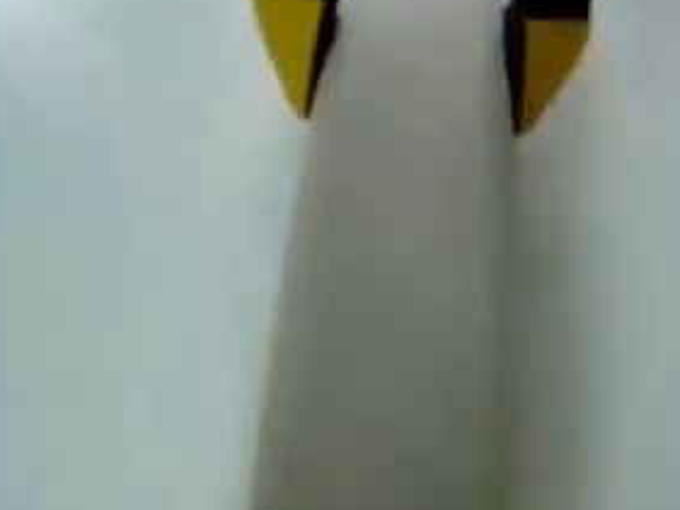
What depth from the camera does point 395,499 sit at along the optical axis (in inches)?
3.65

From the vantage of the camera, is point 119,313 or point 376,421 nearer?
point 376,421

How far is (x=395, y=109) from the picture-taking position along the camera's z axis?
0.134 metres

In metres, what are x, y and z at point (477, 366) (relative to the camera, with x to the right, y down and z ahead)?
(0.030, 0.024, 0.106)

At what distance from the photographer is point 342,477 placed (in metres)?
0.096

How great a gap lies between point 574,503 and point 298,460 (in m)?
0.083

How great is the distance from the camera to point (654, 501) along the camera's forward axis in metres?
0.117

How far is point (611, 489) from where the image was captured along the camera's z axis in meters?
0.121

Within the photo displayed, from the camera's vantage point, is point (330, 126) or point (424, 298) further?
point (330, 126)

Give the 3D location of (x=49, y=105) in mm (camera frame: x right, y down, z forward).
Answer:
(-131, -72, 195)

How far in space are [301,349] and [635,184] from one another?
0.136 metres

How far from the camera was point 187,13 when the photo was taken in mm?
212

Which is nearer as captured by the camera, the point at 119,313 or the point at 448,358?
the point at 448,358

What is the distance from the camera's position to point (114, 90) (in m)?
0.193

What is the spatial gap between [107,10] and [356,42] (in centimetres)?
15.9

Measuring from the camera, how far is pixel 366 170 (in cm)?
12.6

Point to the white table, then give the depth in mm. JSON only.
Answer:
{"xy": [15, 284], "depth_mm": 159}

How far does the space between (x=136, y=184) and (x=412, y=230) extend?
0.107m
